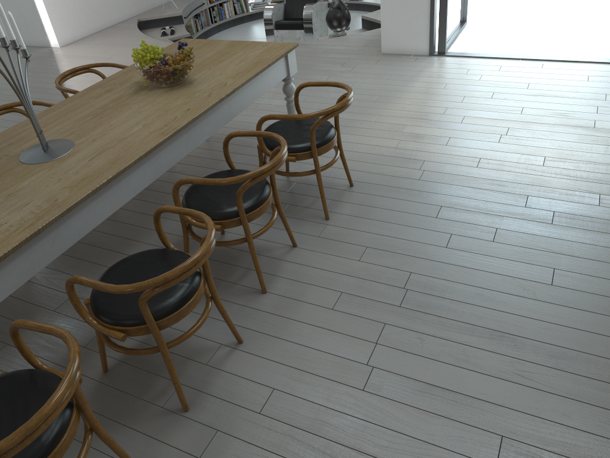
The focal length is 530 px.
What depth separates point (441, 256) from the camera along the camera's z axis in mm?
2888

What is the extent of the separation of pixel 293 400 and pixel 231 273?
931mm

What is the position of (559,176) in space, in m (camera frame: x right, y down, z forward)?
(1.64, -0.24, 3.41)

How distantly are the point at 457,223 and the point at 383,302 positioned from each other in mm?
788

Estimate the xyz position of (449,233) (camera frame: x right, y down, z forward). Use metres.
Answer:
(0.83, 0.12, 3.04)

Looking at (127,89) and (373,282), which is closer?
(373,282)

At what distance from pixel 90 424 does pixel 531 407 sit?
1.66 metres

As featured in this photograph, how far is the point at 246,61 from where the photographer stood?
11.4 ft

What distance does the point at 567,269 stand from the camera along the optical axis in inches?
106

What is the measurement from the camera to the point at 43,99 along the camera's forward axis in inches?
224

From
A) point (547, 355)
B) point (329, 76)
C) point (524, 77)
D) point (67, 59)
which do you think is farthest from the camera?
point (67, 59)

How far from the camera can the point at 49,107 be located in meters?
3.50

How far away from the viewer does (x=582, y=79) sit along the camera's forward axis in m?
4.63

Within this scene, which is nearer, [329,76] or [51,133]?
[51,133]

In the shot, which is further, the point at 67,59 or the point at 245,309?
the point at 67,59

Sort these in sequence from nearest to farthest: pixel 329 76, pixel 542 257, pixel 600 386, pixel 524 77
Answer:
pixel 600 386
pixel 542 257
pixel 524 77
pixel 329 76

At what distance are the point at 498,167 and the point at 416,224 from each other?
87 centimetres

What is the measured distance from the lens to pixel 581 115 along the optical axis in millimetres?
4059

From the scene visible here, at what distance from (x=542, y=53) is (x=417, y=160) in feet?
8.04

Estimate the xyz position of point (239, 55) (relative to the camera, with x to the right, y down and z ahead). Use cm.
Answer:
(-45, -108, 361)

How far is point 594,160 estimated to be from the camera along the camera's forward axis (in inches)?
138

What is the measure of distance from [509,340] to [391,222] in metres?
1.04

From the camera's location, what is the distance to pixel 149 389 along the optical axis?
2.35 meters
